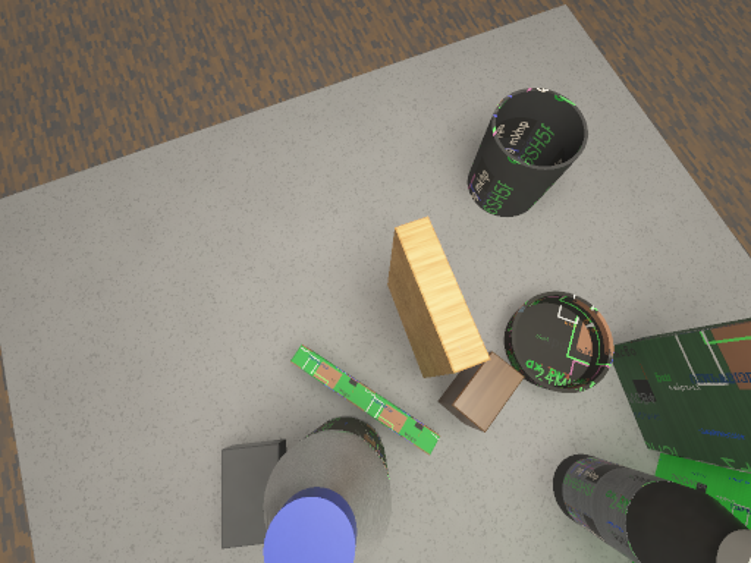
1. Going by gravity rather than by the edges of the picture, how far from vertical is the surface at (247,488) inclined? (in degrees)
90 deg.
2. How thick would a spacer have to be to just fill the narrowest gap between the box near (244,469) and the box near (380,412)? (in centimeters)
5.0 centimeters.
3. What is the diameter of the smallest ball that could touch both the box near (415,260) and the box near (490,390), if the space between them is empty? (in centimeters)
0.9 centimeters.
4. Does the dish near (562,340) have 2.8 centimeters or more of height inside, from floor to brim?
No.
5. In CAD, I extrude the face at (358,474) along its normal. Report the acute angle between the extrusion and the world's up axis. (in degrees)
64 deg.
